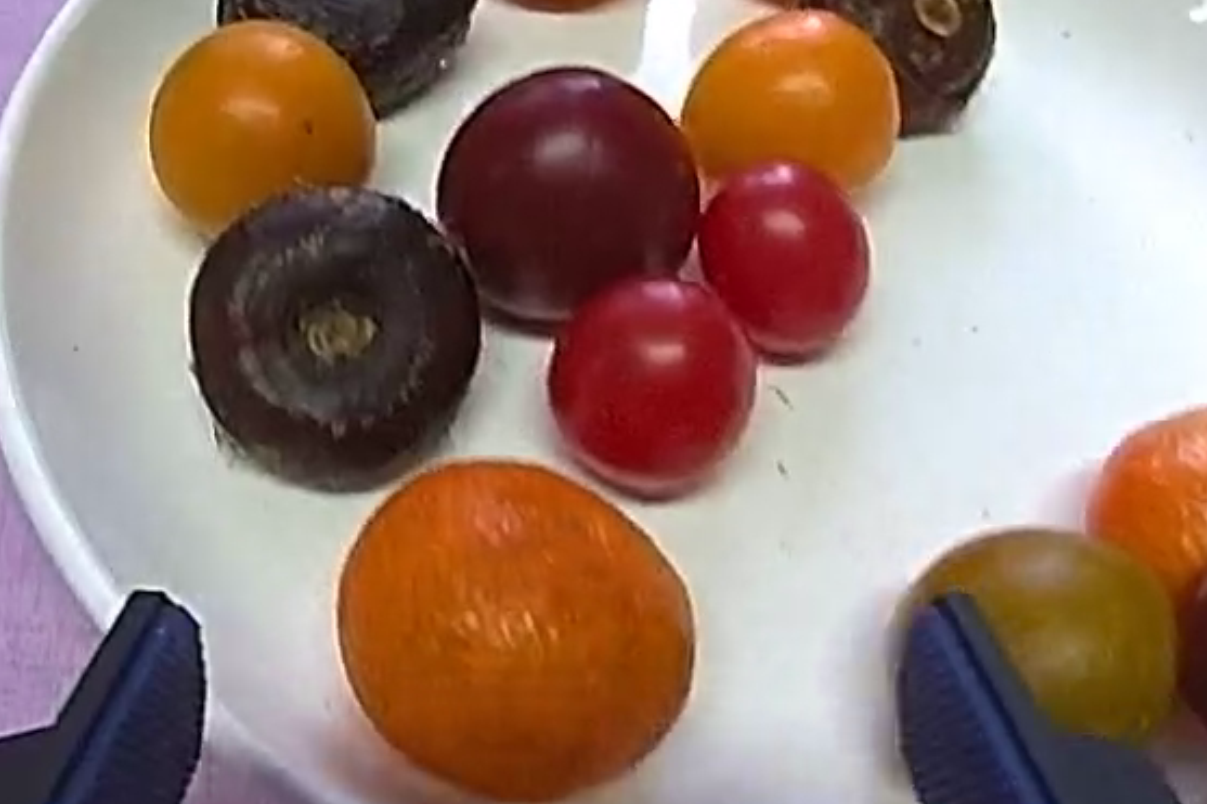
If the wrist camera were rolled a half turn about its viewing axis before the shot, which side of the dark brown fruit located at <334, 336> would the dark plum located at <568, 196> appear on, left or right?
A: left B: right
A: left
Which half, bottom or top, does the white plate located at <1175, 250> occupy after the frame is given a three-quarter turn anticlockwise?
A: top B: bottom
B: bottom
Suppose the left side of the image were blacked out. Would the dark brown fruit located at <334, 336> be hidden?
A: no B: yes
B: yes
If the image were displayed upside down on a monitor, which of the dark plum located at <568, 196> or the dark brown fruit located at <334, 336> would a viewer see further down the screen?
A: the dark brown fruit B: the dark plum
B: the dark plum
